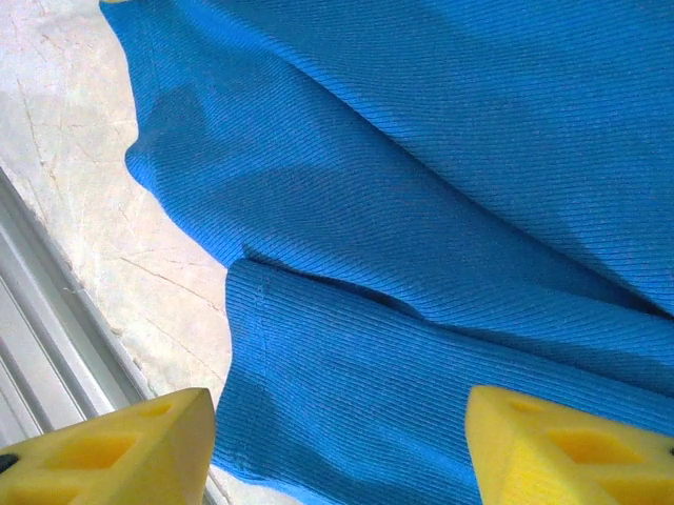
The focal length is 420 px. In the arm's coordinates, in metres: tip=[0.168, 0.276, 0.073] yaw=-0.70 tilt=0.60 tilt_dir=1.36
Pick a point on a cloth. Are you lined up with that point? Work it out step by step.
Cloth: at (427, 184)
Spot straight below the gripper: (379, 369)
Offset right in the image: about 0.017 m
Offset up in the image: about 0.061 m
Image right, in the arm's axes = (cos(yaw), sin(yaw)) = (cos(-0.70), sin(-0.70)) = (0.765, -0.644)
Image up, in the arm's axes = (-sin(yaw), cos(yaw)) = (0.644, 0.765)
Move = offset right * image right + offset up * image up = 0.017 * (0.765, -0.644) + 0.061 * (0.644, 0.765) = (0.052, 0.036) m
Target = tip + move = (0.168, 0.276) + (0.052, 0.036) = (0.220, 0.312) m
Length of the move = sqrt(0.052^2 + 0.036^2) = 0.063 m
Lined up (within 0.02 m)? 0.063 >= 0.02, so no
